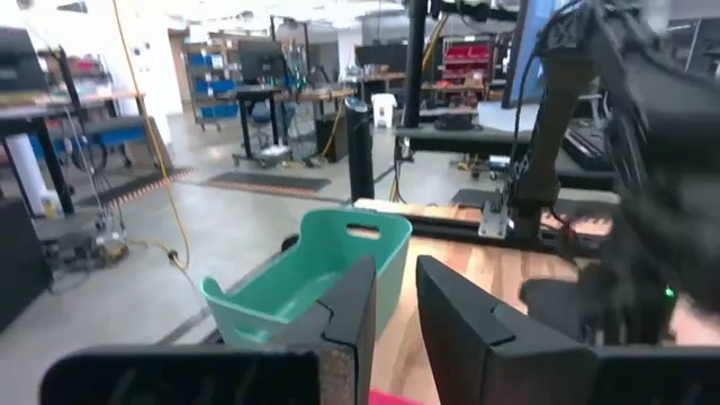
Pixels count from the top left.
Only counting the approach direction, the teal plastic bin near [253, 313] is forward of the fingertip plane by 0.195m.
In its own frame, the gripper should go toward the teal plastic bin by 0.116m left and 0.160m down.
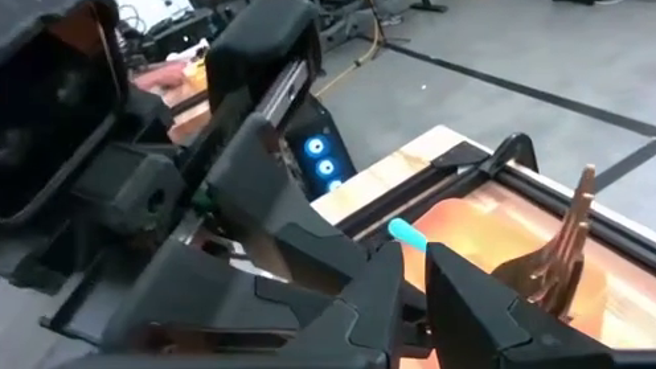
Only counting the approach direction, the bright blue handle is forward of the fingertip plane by 0.288m.
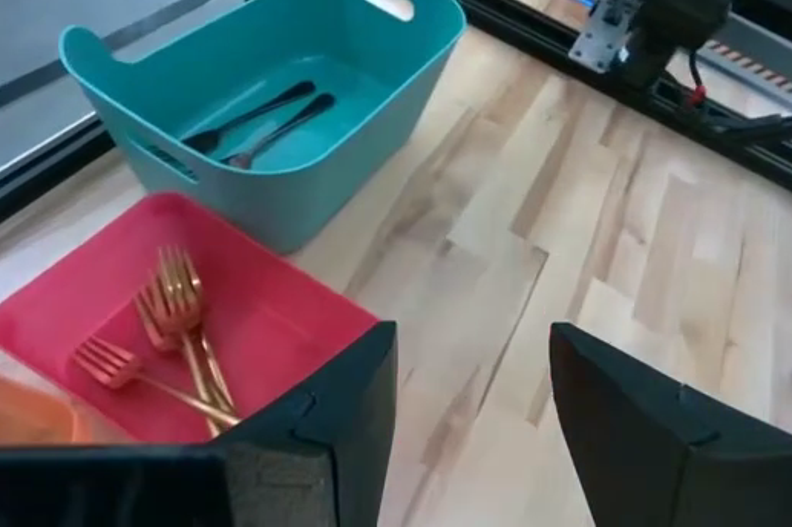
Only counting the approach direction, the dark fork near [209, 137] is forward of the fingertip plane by 0.340m.
